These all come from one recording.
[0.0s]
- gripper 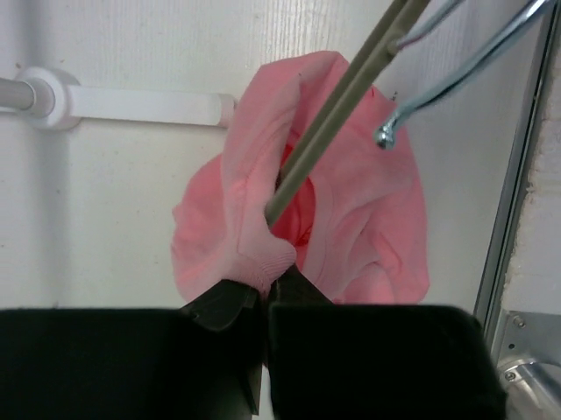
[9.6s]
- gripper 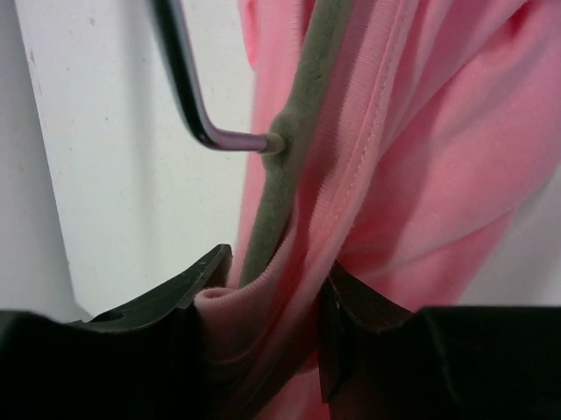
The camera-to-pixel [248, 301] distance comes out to ten centimetres.
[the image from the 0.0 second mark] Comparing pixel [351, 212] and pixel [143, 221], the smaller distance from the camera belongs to pixel [351, 212].
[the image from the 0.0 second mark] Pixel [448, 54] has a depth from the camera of thirty centimetres.
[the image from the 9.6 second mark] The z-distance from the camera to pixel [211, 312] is nine centimetres.
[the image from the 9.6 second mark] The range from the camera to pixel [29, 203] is fifty-four centimetres.
